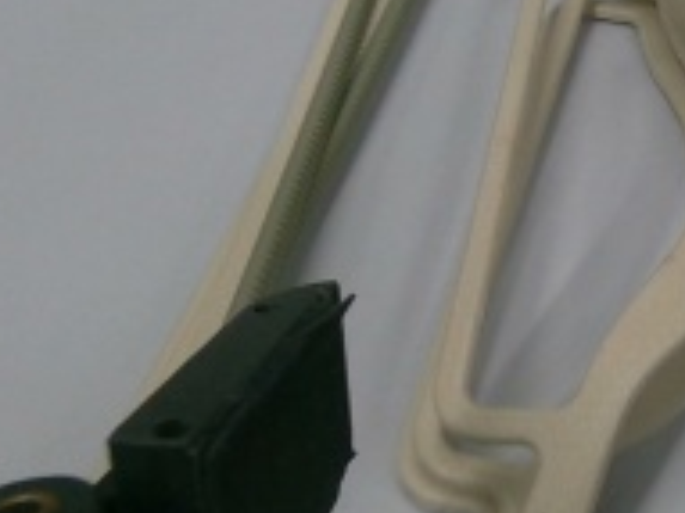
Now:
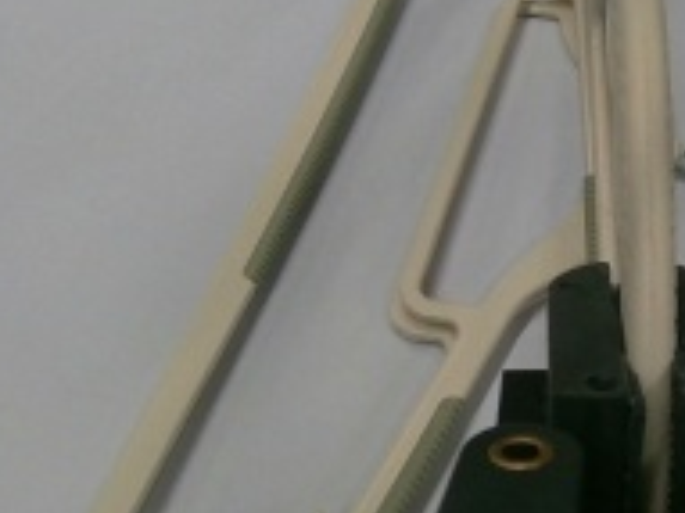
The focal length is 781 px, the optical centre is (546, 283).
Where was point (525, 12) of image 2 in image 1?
[591, 14]
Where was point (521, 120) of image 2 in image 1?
[591, 165]
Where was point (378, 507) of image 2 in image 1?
out of view
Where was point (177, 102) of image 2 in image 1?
[113, 123]
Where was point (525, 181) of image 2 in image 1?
[598, 258]
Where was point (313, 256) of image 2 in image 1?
hidden
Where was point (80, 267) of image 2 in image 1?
out of view
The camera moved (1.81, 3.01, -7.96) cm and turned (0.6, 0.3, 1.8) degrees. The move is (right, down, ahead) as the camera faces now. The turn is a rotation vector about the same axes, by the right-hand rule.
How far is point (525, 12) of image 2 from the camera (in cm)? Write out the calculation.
Same point in image 1: (591, 14)
Lens distortion: small
With the camera's turn undone = (591, 14) rotated by (-0.6, -0.3, -1.8) degrees = (578, 22)
Parallax in x = 578 - 525 = 53 px
Pixels from centre = 578 - 546 = 32 px
Depth = (focal length * move right - pixels from centre * move ahead) / parallax = (781 * 1.81 - 32 * (-7.96)) / 53 = (1413.61 - (-254.72)) / 53 = 1668.33 / 53 = 31.5 cm
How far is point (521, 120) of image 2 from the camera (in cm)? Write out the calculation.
Same point in image 1: (591, 165)
Lens distortion: small
With the camera's turn undone = (591, 165) rotated by (-0.6, -0.3, -1.8) degrees = (583, 172)
Parallax in x = 583 - 521 = 62 px
Pixels from centre = 583 - 546 = 37 px
Depth = (focal length * move right - pixels from centre * move ahead) / parallax = (781 * 1.81 - 37 * (-7.96)) / 62 = (1413.61 - (-294.52)) / 62 = 1708.13 / 62 = 27.6 cm
